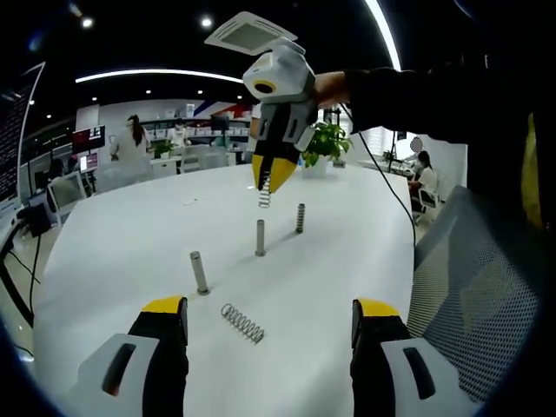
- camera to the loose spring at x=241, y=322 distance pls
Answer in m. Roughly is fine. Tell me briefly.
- The depth of the loose spring at x=241, y=322 is 0.17 m.
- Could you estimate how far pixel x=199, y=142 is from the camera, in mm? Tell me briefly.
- Pixel x=199, y=142 is at a depth of 4717 mm.
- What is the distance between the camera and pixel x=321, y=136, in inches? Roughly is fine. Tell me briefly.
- Pixel x=321, y=136 appears at a camera distance of 33 in.
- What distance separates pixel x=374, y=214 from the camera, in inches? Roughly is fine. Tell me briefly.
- Seen from the camera, pixel x=374, y=214 lies at a depth of 19 in.
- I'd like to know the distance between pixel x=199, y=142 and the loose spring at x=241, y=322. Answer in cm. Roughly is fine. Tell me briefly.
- The vector from pixel x=199, y=142 to the loose spring at x=241, y=322 has a length of 551 cm.
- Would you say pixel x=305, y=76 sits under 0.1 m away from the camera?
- No.
